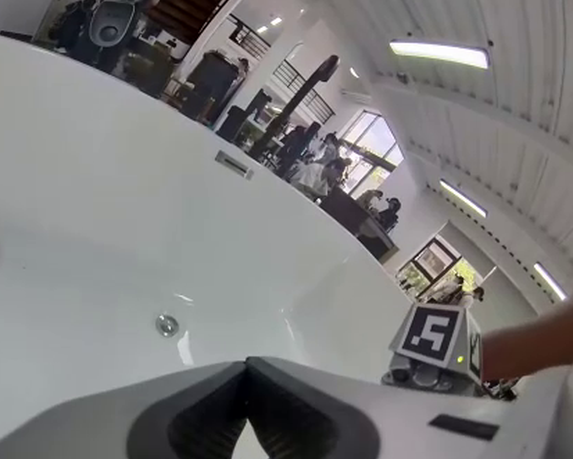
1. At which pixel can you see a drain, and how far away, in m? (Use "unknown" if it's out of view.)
[168, 323], 0.48 metres
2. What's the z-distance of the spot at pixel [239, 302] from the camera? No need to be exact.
around 0.71 metres
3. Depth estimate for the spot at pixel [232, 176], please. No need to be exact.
around 0.49 metres
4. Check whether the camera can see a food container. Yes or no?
no
